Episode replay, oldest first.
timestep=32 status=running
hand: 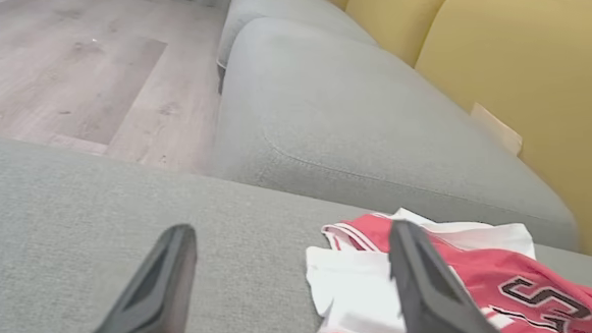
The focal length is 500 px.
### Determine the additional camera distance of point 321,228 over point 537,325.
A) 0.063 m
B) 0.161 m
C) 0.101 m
A

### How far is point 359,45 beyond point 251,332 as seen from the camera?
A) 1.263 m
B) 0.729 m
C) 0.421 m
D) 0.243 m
A

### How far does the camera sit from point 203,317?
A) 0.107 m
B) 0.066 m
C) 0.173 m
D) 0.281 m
D

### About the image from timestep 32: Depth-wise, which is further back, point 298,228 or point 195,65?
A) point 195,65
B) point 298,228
A

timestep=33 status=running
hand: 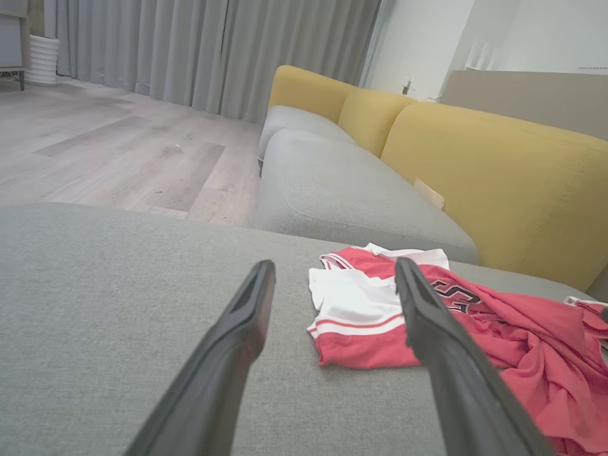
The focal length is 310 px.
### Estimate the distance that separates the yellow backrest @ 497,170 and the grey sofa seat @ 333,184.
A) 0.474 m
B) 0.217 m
A

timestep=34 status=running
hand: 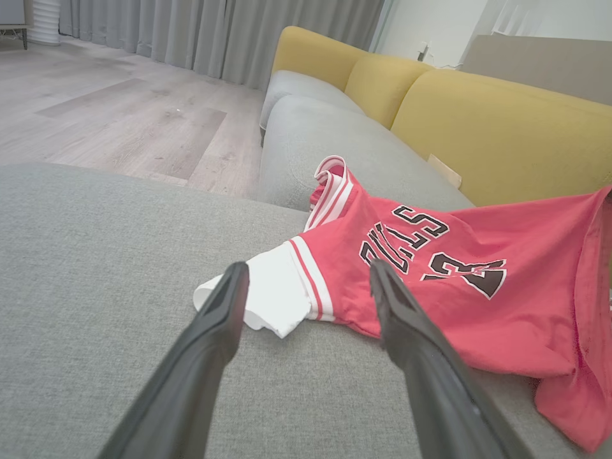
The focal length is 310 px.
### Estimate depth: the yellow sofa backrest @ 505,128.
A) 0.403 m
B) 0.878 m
B

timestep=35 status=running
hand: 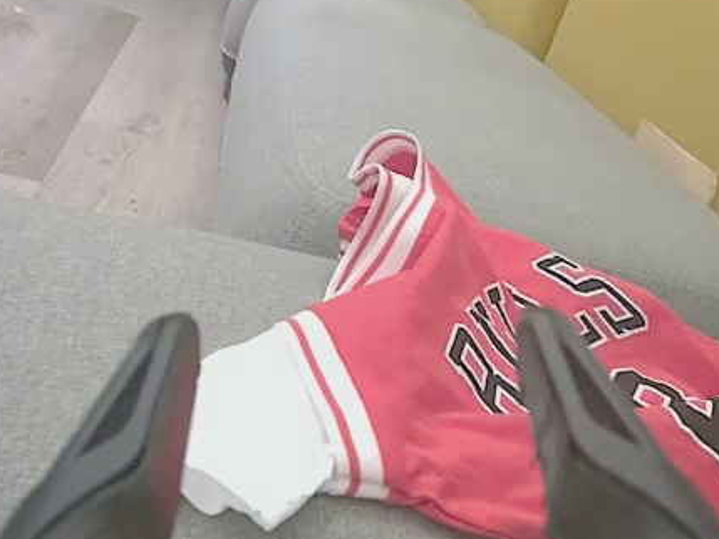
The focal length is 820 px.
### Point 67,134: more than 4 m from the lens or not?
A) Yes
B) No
B

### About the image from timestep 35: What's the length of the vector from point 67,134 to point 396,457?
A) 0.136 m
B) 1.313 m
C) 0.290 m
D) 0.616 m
B

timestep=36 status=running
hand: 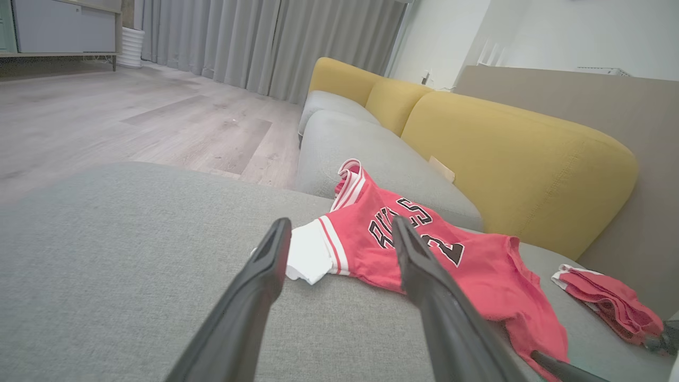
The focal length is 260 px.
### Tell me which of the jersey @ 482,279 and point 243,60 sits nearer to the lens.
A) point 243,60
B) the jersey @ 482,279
B

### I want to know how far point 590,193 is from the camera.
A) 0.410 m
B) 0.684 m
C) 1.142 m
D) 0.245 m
B

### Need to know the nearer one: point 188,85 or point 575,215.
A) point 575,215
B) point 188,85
A

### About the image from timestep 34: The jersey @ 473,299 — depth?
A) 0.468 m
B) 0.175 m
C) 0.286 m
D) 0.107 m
C

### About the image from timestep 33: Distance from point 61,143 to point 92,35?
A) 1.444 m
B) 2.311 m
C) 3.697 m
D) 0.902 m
B

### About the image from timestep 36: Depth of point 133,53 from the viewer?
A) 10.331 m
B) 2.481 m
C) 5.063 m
B

